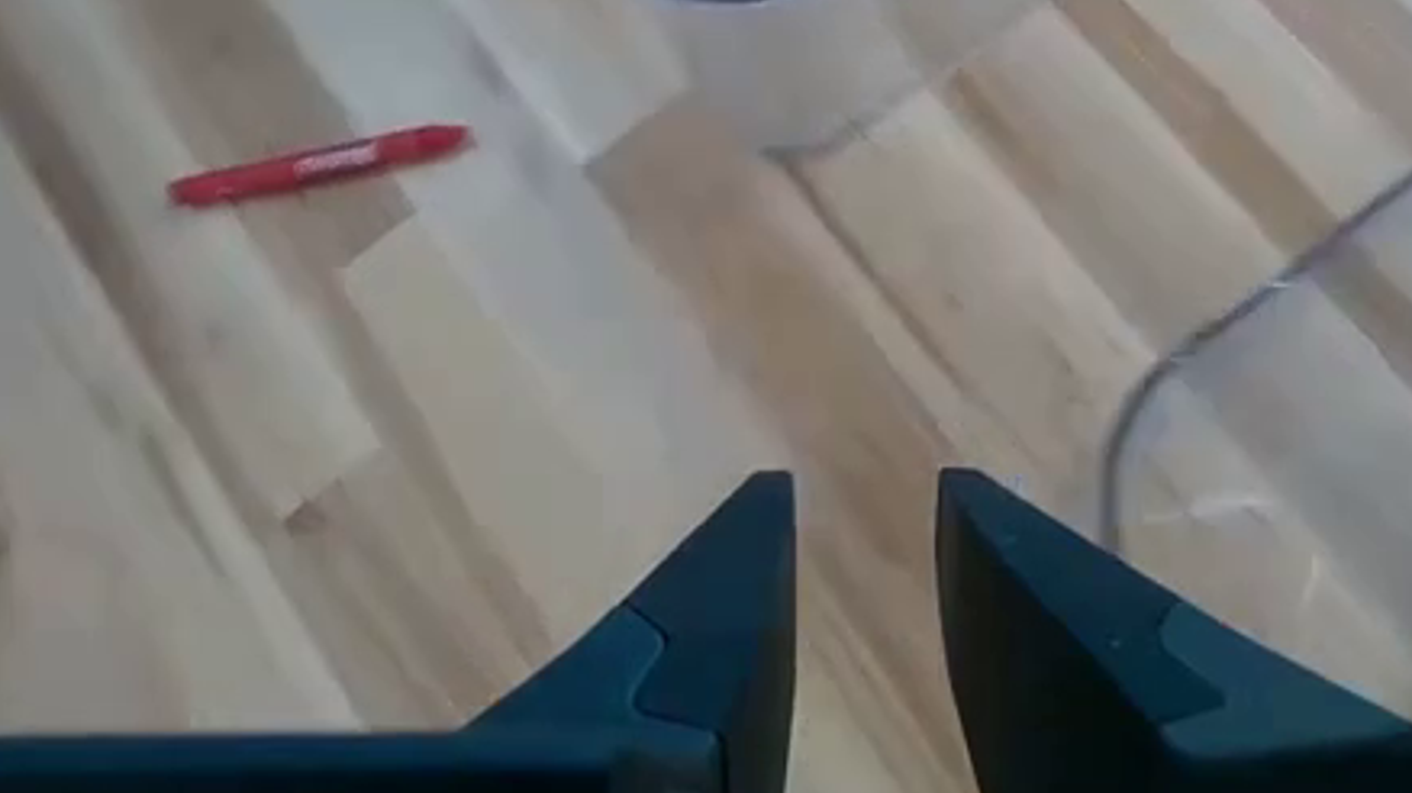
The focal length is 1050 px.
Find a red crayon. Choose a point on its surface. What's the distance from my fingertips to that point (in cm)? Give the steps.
Where the fingertips would meet: pixel (881, 515), depth ~ 10.9 cm
Red crayon: pixel (288, 172), depth ~ 30.5 cm
Forward = object depth - fingertip depth = 30.5 - 10.9 = 19.6 cm
Right of the fingertips ~ -15.4 cm
Down from the fingertips ~ -6.6 cm
Distance = sqrt(forward**2 + right**2 + down**2) = sqrt(19.6**2 + (-15.4)**2 + (-6.6)**2) = 25.8 cm
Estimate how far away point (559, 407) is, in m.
0.286
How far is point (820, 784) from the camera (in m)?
0.261
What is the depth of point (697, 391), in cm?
28.4
